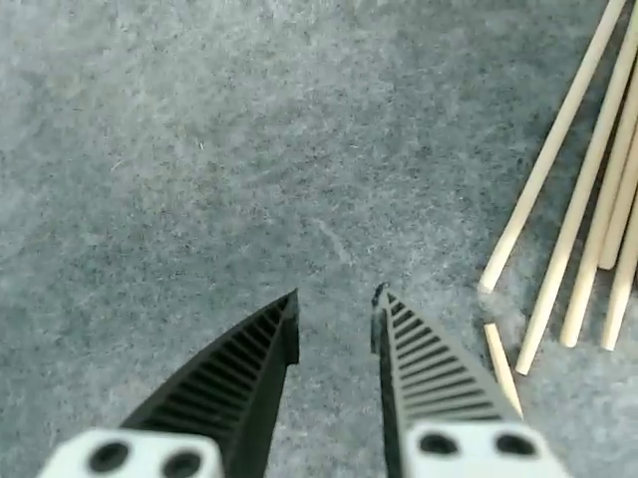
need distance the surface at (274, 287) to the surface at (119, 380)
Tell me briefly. My estimate is 80 millimetres.
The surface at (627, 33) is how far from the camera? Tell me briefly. Maybe 175 millimetres.
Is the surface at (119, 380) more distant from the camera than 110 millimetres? yes
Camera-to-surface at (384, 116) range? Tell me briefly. Maybe 188 millimetres.
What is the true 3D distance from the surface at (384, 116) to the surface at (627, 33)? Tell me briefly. Close to 99 millimetres.
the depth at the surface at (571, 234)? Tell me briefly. Its depth is about 173 millimetres.
